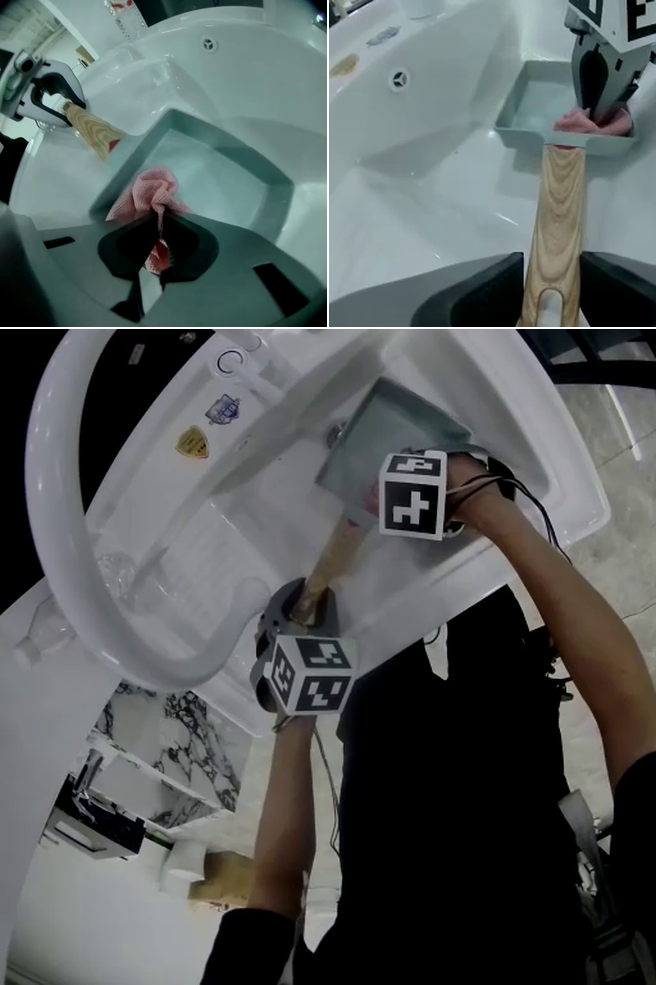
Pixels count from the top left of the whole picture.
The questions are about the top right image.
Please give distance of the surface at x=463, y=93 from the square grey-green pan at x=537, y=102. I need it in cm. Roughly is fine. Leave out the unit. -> 12
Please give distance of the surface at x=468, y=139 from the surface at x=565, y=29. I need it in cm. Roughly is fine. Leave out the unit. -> 26
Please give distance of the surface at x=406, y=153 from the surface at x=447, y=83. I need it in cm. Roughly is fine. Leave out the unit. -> 11
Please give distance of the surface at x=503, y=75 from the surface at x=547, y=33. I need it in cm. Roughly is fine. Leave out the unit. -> 12
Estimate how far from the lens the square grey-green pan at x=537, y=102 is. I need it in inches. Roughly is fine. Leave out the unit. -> 12
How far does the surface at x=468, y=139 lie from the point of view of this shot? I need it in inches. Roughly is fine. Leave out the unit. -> 12
